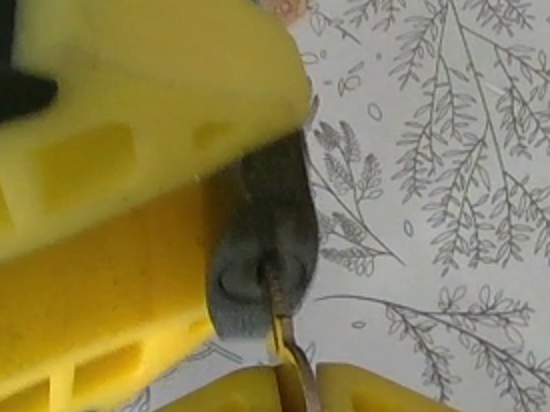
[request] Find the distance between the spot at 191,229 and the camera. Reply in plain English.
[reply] 115 millimeters or so.
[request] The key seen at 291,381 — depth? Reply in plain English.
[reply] Around 88 millimeters.
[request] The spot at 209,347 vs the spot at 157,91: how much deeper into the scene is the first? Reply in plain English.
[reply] Looks like 185 millimeters.
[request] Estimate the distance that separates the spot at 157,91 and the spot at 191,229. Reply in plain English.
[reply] It's about 45 millimeters.
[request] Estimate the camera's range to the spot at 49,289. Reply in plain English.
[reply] Around 106 millimeters.
